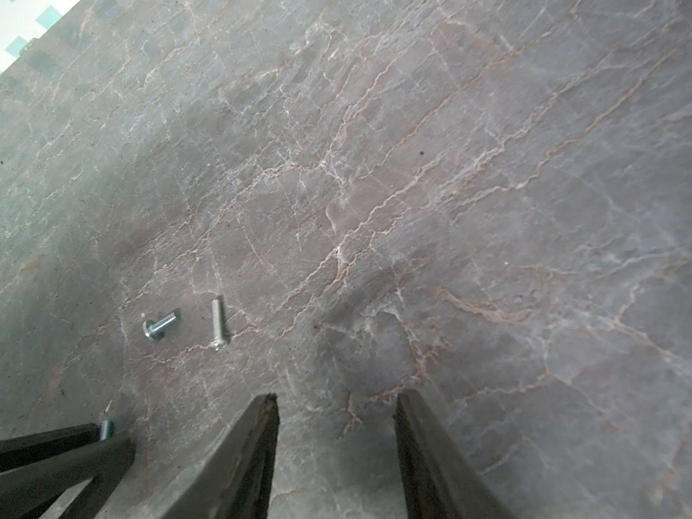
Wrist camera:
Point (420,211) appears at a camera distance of 124 mm.
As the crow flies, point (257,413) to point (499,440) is 78 mm.
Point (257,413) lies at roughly 86 mm from the camera.
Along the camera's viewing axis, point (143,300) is 165 mm out.
